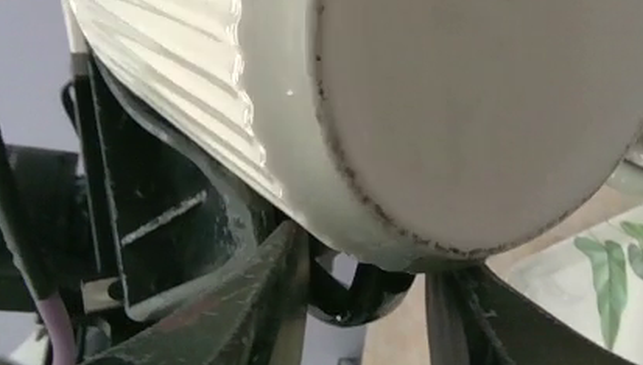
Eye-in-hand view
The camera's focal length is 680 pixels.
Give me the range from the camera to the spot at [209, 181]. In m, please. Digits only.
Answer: 0.175
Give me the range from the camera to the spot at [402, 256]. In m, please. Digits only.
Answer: 0.105
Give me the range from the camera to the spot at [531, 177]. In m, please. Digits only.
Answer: 0.102
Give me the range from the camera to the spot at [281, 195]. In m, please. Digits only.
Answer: 0.100
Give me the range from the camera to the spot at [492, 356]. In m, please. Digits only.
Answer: 0.077
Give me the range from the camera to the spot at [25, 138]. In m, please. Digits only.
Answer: 0.692
